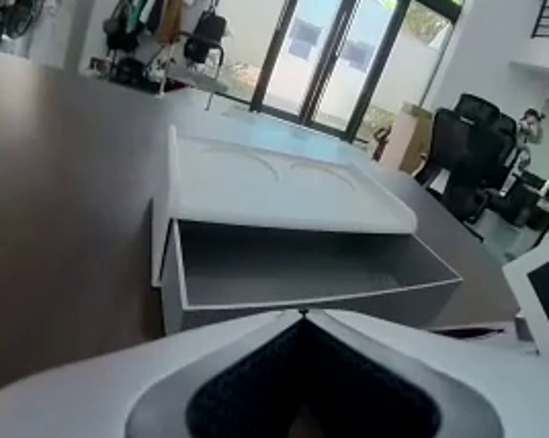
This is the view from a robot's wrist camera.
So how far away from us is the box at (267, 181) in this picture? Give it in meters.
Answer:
Somewhere near 0.290 meters.
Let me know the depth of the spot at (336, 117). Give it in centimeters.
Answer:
Around 459.3 centimeters.
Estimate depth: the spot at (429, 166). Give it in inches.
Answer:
Estimated at 78.7 inches.
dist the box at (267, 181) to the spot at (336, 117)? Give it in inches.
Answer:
Roughly 184.2 inches in a straight line.
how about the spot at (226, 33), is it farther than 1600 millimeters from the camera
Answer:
yep
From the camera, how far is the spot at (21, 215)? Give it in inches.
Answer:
That's 9.5 inches.
